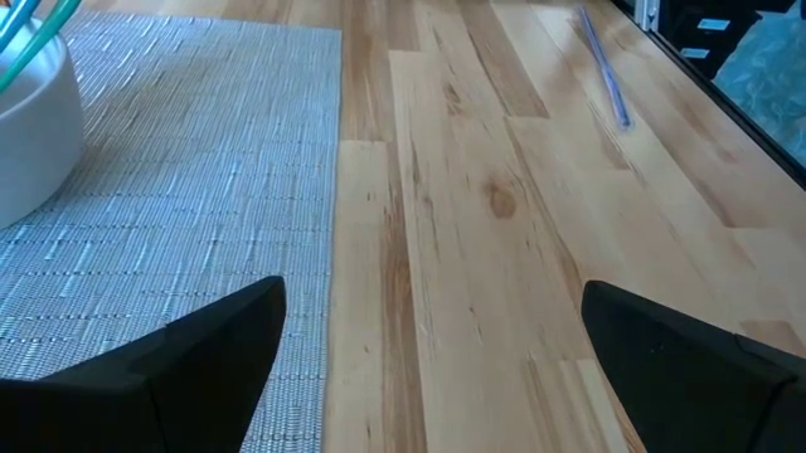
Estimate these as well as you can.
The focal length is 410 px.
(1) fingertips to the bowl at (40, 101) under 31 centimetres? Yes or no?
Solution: Yes
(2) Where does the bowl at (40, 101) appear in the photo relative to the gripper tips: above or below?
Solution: Above
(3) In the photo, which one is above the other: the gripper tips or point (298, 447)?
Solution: The gripper tips
